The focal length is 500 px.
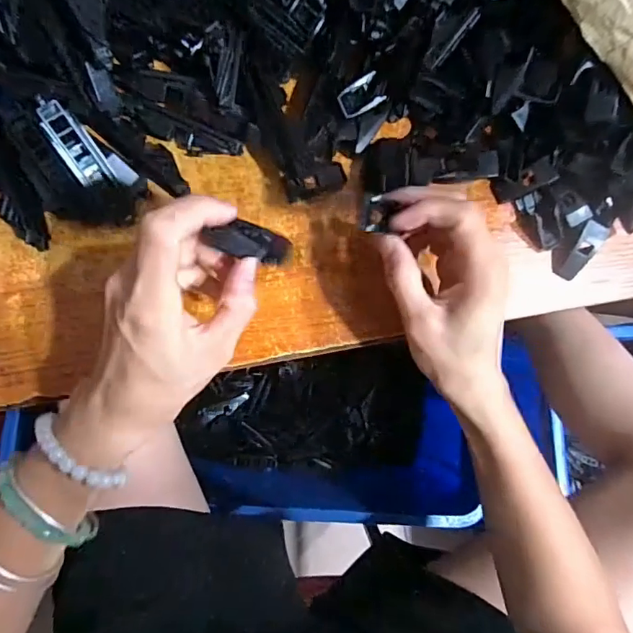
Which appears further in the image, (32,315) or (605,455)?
(605,455)

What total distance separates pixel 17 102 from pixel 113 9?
0.077 m

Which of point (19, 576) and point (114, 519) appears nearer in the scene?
point (19, 576)

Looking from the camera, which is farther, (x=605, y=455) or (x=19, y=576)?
(x=605, y=455)

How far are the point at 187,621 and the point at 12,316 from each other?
13.00 inches

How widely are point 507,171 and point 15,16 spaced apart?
312mm

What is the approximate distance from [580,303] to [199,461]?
595 millimetres

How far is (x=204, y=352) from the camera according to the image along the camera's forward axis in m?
0.247

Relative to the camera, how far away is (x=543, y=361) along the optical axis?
524 mm

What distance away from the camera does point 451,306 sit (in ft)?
0.879

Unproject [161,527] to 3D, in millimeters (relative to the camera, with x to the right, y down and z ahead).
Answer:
(-158, 215, 507)

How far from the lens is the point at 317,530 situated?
2.951ft

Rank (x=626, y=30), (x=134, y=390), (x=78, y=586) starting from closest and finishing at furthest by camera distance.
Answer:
(x=134, y=390)
(x=626, y=30)
(x=78, y=586)

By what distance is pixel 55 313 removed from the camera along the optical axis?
311mm

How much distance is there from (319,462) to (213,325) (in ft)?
2.001

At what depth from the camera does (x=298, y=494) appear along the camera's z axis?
791 mm

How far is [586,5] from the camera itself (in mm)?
271

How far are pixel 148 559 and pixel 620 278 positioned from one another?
48.4cm

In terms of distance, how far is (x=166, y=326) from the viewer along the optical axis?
0.739 feet

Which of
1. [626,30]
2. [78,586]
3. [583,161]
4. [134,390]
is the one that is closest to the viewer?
[134,390]

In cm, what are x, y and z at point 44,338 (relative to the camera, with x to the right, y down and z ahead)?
(-16.9, 1.4, 30.9)

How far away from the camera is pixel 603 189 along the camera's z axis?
34.0cm

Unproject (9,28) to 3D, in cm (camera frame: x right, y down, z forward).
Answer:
(-16.6, -15.5, 26.7)
